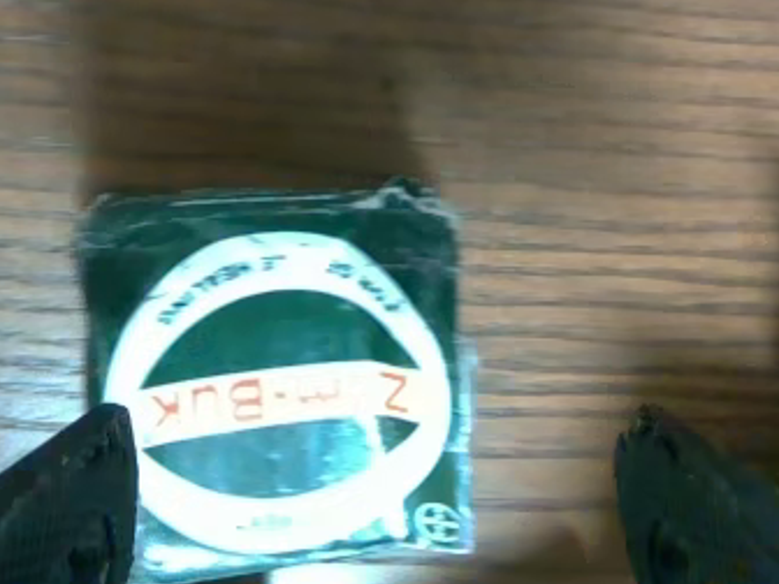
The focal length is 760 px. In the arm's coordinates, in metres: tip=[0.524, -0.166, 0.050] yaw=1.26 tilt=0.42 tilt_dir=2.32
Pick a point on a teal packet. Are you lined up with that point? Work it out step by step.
Teal packet: pixel (277, 353)
Where the gripper would land: (332, 385)
Error right in the image ≈ -0.008 m
Error up in the image ≈ 0.006 m
Image right, in the arm's axes = (cos(yaw), sin(yaw)) = (cos(1.26), sin(1.26)) = (0.306, 0.952)
Image up, in the arm's axes = (-sin(yaw), cos(yaw)) = (-0.952, 0.306)
Move = error right × image right + error up × image up = -0.008 × (0.306, 0.952) + 0.006 × (-0.952, 0.306) = (-0.008, -0.006) m
New position = tip + move = (0.524, -0.166) + (-0.008, -0.006) = (0.516, -0.172) m
Length of the move = √((-0.008)² + (-0.006)²) = 0.010 m
Lined up (within 0.02 m)? 0.010 < 0.02, so yes
